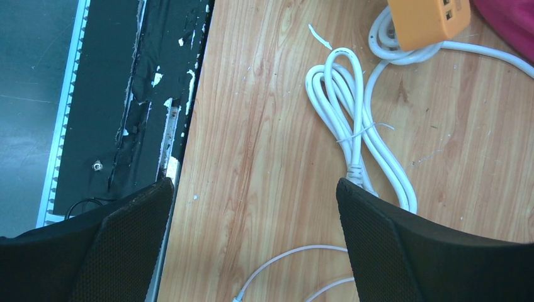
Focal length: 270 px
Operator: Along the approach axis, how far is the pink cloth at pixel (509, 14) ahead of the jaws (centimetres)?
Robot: Still 16.5 centimetres.
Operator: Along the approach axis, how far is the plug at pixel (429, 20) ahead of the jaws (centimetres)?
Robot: Still 10.0 centimetres.
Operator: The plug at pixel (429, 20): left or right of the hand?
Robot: From what I can see, right.
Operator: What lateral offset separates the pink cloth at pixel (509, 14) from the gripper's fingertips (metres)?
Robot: Looks like 0.222 metres to the right.
